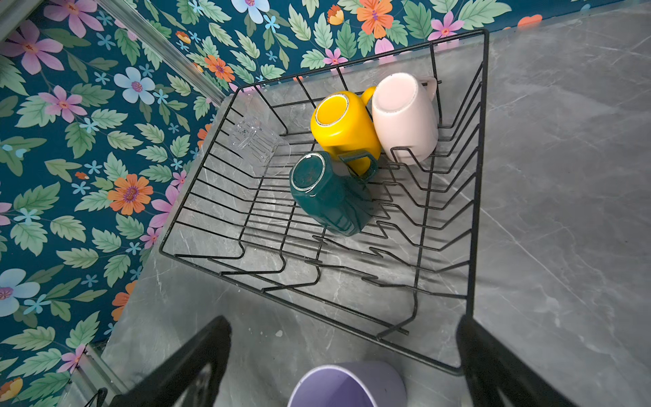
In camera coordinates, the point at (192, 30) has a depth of 588 mm.
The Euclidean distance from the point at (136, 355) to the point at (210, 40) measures 713 mm.
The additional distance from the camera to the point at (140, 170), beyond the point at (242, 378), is 288 mm.
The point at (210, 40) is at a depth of 602 mm.
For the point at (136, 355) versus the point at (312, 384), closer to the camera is the point at (312, 384).
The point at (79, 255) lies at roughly 549 mm from the camera.
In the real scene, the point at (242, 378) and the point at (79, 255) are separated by 531 mm, point to point.
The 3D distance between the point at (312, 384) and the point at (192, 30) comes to 768 mm.
